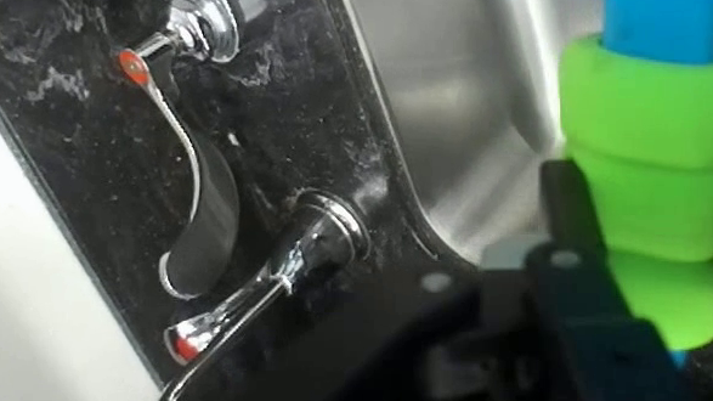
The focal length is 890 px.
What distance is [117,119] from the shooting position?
49.6 cm

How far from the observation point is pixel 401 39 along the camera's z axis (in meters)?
0.49

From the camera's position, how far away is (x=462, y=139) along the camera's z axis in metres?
0.54

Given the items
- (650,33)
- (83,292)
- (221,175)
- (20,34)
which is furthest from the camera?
(83,292)

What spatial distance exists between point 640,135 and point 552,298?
0.04 meters

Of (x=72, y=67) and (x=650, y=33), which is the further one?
(x=72, y=67)

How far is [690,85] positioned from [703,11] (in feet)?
0.04

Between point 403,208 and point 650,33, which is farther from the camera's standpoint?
point 403,208

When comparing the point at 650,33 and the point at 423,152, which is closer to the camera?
the point at 650,33

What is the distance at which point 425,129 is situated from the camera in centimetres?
51.3

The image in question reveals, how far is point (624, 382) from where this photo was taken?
0.301 ft

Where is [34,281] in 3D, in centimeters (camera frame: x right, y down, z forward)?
(-16.8, 4.1, 51.4)

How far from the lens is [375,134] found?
0.46 meters

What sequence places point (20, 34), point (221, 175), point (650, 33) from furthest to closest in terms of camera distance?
point (221, 175) > point (20, 34) > point (650, 33)

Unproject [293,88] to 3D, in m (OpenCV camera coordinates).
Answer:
(-0.033, -0.060, 0.478)

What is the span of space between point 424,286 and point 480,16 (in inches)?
17.86

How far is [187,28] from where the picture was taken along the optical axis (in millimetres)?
432

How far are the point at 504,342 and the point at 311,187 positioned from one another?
0.41 m

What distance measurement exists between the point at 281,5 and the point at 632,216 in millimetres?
319

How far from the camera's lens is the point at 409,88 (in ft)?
1.65

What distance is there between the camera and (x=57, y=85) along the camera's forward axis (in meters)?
0.47

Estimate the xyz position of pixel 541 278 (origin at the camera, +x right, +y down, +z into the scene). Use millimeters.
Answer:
(25, 11, 121)

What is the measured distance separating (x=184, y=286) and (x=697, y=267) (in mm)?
367
